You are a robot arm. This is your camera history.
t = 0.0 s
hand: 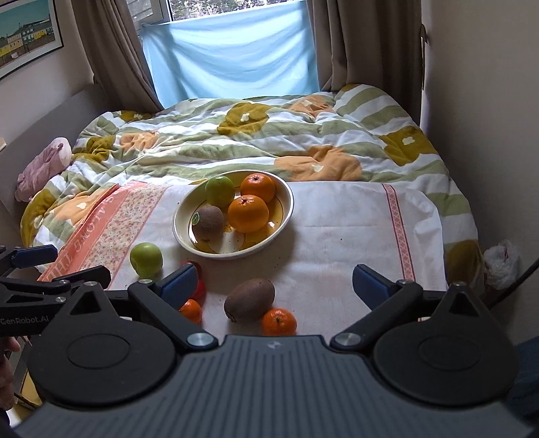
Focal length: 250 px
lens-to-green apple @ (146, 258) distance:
333 mm
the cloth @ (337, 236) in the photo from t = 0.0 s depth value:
369 mm
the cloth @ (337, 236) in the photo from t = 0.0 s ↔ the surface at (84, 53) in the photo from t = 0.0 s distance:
2054 mm
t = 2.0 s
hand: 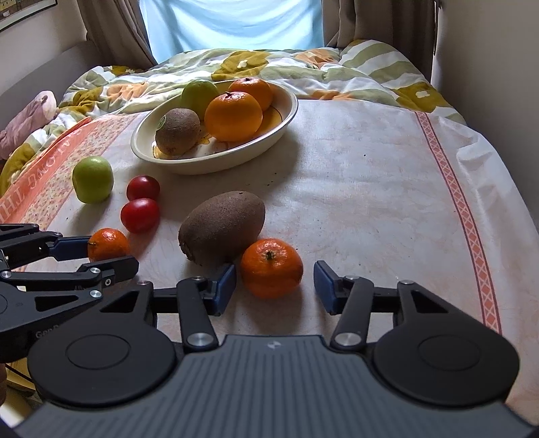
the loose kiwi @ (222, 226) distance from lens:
158 mm
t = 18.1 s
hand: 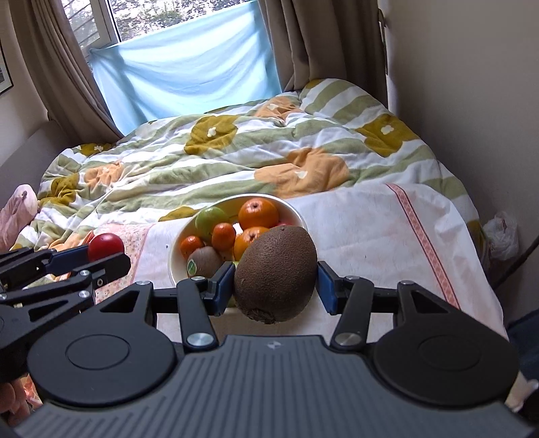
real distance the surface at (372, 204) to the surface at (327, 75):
993 mm
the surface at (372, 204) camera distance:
382 mm
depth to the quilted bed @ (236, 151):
886 mm
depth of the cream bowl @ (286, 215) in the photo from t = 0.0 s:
374 mm
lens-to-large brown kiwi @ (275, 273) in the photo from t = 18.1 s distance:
117 mm
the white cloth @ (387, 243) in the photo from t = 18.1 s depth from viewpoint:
326 mm
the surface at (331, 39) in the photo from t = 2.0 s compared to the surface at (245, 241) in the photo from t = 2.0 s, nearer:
the surface at (245, 241) in the photo from t = 2.0 s
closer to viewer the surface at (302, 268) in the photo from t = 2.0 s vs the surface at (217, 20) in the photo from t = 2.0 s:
the surface at (302, 268) in the photo from t = 2.0 s
